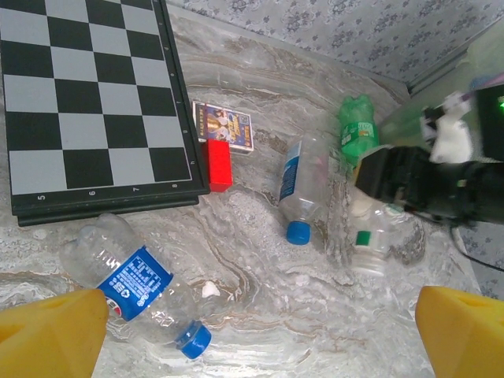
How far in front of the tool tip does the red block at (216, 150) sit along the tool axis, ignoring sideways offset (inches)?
About 11.8 inches.
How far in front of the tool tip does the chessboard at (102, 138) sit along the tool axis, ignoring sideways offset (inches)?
About 9.1 inches.
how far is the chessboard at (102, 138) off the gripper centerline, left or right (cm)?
15.8 centimetres to the left.
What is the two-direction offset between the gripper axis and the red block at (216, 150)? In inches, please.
2.1 inches to the left, 2.0 inches down.
